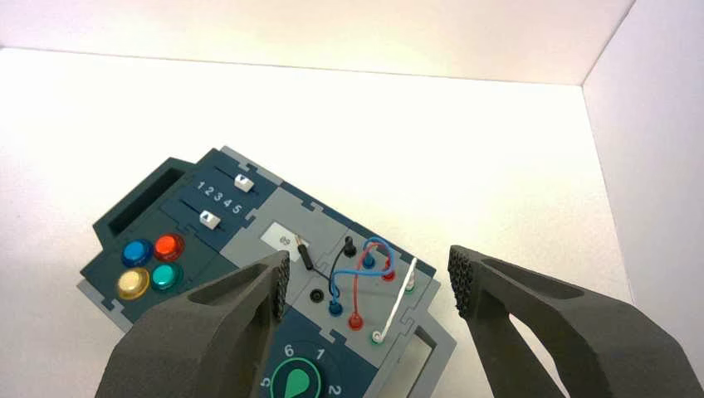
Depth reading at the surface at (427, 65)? 590 mm
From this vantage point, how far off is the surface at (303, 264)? 361 mm
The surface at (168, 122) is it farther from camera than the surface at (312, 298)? yes
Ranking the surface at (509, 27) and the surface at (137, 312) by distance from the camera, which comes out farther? the surface at (509, 27)
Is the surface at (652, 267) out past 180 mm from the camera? yes
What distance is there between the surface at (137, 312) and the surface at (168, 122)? 350 mm
